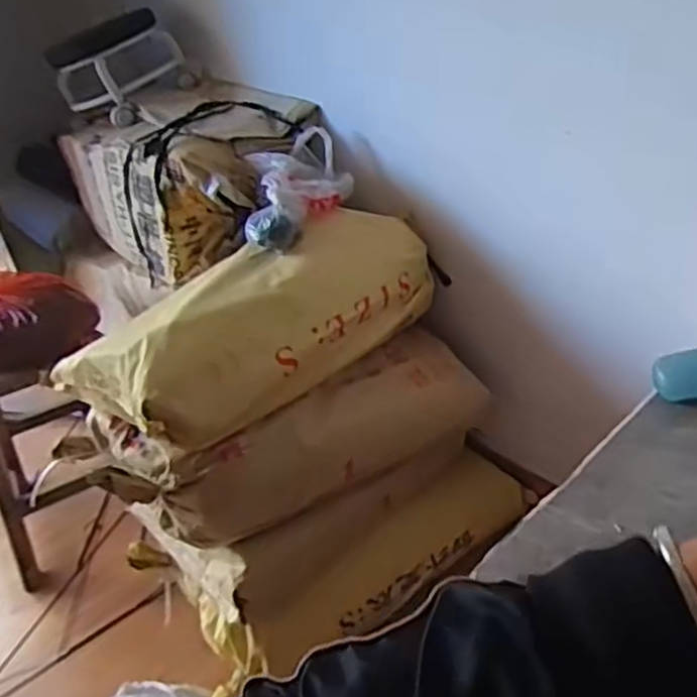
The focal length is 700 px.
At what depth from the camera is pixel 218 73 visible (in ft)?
6.383

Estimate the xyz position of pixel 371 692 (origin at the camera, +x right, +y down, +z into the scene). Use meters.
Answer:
(0.010, 0.127, 0.277)

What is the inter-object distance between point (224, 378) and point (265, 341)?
84mm

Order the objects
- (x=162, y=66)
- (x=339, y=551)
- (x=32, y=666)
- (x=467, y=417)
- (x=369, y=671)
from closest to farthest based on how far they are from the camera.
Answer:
(x=369, y=671) → (x=339, y=551) → (x=467, y=417) → (x=32, y=666) → (x=162, y=66)

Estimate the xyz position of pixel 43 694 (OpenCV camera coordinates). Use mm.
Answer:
(-622, 710, 1625)

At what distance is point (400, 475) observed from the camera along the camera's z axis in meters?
1.394

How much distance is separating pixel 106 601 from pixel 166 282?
2.408 ft

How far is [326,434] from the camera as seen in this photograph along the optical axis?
1270 millimetres

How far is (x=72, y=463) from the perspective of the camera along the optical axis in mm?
1453

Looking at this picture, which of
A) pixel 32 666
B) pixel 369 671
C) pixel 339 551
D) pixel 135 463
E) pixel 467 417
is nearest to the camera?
pixel 369 671

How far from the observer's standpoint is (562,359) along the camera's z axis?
153.5 cm

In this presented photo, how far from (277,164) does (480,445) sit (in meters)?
0.746

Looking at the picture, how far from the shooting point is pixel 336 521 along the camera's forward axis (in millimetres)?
1340

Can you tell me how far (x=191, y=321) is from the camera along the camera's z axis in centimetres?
112.3

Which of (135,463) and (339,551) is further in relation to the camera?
(339,551)

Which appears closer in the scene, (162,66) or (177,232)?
(177,232)

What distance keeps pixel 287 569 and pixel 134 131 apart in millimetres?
1053

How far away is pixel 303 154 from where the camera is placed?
1.477m

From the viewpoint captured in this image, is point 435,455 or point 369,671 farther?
point 435,455

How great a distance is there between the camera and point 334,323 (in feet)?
4.019

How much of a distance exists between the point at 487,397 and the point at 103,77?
4.009 feet

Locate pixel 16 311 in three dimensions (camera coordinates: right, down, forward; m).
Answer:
(-0.674, -0.084, 1.535)

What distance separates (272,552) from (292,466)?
0.159 meters
